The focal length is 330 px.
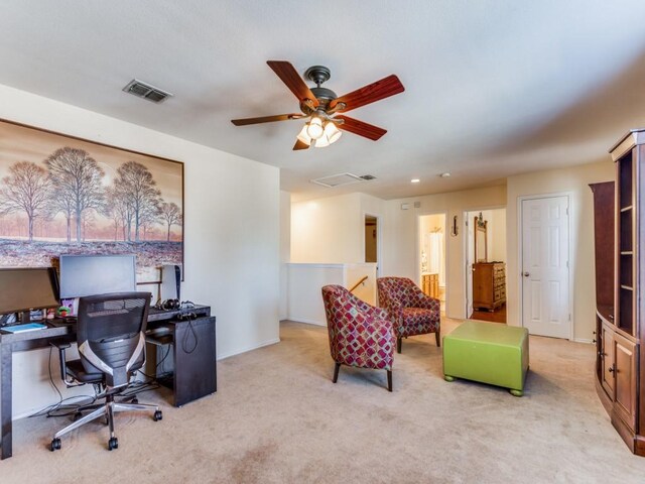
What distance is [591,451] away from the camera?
204 cm

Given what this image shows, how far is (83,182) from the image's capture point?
9.21 ft

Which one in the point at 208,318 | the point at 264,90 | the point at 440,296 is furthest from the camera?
the point at 440,296

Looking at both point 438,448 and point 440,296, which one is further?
point 440,296

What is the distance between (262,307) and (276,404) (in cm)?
184

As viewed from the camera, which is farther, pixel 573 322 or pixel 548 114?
pixel 573 322

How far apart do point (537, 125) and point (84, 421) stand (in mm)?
4425

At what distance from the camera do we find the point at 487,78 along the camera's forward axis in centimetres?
231

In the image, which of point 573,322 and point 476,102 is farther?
point 573,322

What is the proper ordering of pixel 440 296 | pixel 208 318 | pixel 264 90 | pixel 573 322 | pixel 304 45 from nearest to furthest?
pixel 304 45 → pixel 264 90 → pixel 208 318 → pixel 573 322 → pixel 440 296

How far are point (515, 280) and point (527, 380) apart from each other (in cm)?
229

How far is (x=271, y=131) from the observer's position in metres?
3.26

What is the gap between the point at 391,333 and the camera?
3.03 m

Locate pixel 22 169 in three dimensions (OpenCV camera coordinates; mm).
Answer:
(-2294, -551, 2502)

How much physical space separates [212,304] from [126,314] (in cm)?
151

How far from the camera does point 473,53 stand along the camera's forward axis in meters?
2.04

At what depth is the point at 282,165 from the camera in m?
4.48

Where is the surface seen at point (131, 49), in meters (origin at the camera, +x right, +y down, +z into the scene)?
(-1.17, -1.18, 2.00)

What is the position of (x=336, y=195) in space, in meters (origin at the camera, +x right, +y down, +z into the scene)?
(0.27, -0.92, 6.42)

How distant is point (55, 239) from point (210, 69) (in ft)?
6.11

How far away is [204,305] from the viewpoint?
12.1 ft

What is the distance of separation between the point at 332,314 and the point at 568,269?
378 centimetres

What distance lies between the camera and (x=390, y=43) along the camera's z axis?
1.94m
